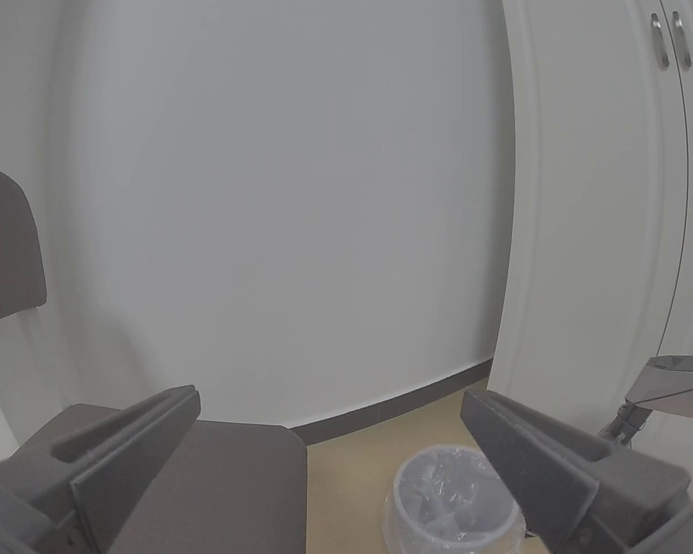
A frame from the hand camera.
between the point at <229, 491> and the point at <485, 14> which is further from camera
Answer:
The point at <485, 14>
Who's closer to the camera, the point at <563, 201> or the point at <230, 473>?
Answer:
The point at <230, 473>
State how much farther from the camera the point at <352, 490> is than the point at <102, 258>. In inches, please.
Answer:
About 7.7 inches
